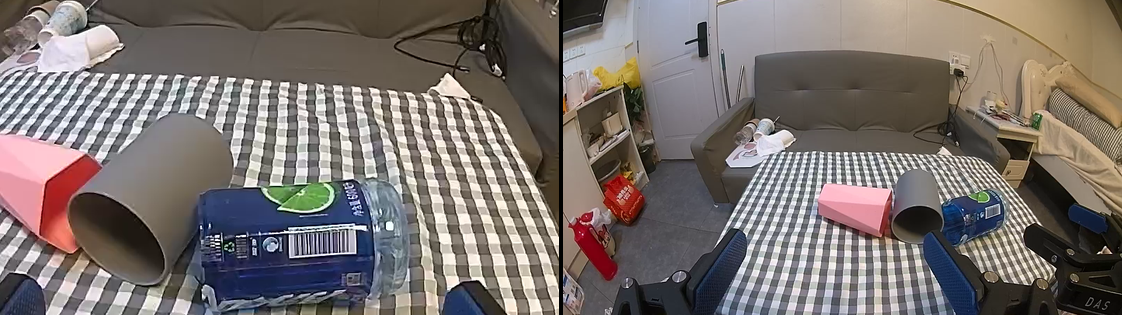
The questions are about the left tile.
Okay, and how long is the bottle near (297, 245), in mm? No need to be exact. Best guess, 110mm.
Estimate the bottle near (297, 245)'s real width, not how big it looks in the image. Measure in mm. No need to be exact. That'd be about 65mm.
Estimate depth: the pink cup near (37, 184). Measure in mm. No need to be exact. That's 278mm.
